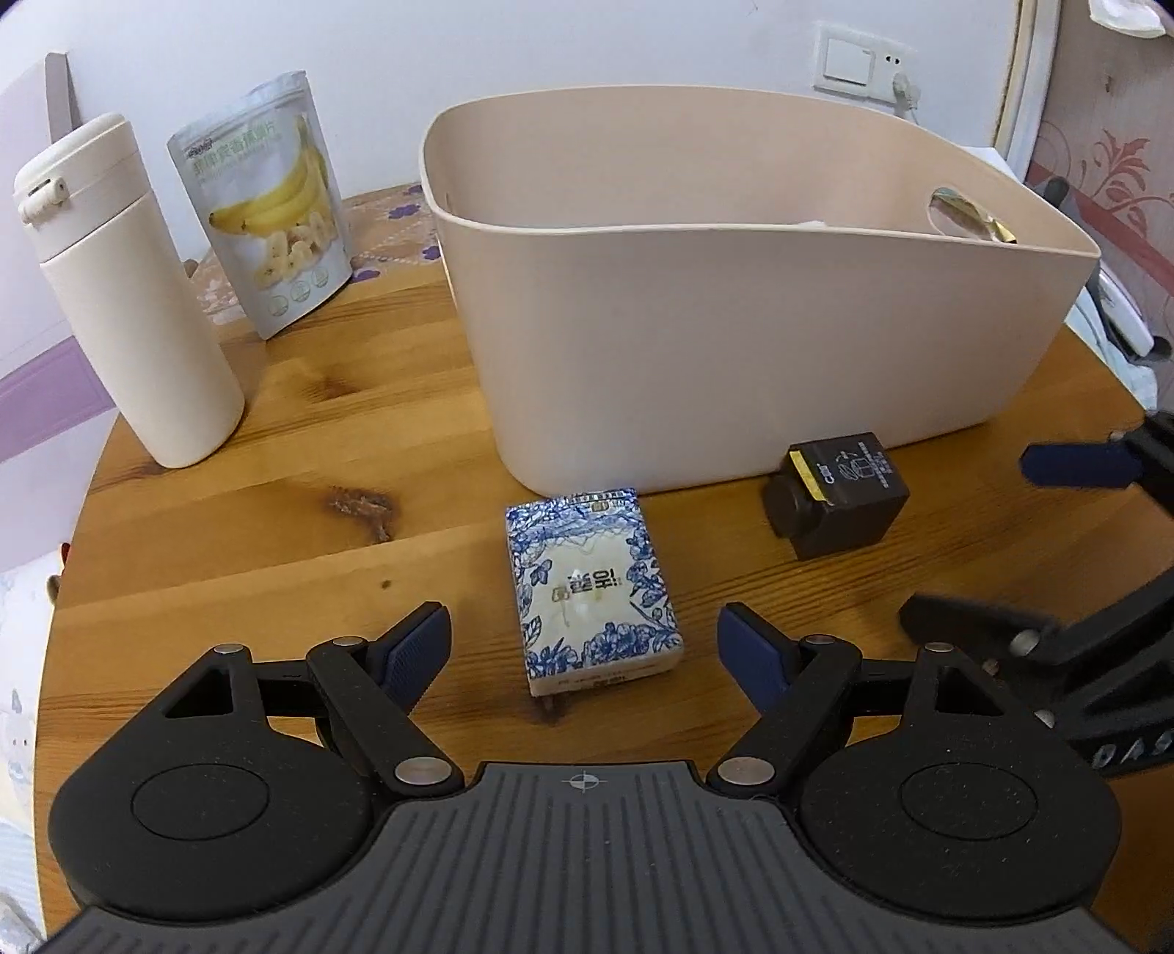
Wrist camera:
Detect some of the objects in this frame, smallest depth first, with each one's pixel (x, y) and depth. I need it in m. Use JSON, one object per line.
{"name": "beige plastic bin", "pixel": [653, 288], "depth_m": 0.126}
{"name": "blue white floral box", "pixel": [594, 608], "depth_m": 0.161}
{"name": "small black box", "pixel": [831, 495], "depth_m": 0.174}
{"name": "banana snack pouch", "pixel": [255, 171], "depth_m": 0.242}
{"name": "white wall socket", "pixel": [848, 62], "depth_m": 0.448}

